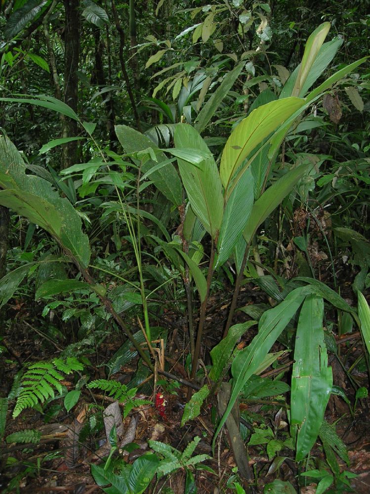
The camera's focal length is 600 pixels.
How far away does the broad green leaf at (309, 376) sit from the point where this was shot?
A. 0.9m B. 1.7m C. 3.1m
B.
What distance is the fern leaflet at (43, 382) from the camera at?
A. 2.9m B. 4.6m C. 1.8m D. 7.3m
C.
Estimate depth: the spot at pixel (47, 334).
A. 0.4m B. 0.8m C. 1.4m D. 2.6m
D.
